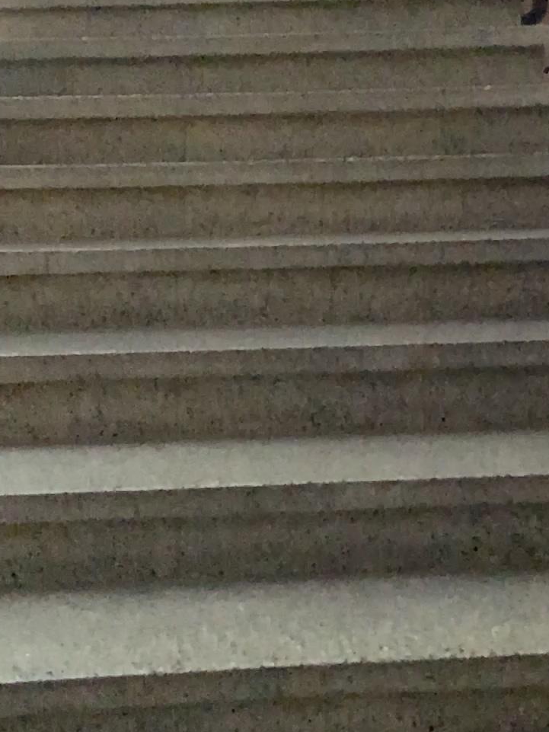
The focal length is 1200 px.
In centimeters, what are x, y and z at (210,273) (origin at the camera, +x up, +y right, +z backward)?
(18, -13, -238)

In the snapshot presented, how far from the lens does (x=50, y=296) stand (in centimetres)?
237

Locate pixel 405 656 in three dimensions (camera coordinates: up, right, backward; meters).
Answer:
(-0.38, 0.17, -1.56)

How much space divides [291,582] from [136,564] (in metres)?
0.24

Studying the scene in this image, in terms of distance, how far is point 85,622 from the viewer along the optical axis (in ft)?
5.39

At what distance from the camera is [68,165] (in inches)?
108

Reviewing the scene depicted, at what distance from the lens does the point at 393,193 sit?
259cm

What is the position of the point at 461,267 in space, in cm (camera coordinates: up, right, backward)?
(19, 37, -238)

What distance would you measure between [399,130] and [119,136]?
2.18ft

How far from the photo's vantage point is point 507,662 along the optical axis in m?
1.56

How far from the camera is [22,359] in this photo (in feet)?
6.86

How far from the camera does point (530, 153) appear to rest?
276 centimetres

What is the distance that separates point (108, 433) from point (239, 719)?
691 millimetres

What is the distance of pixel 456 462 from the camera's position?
1.88m

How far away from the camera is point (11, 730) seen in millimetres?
1514
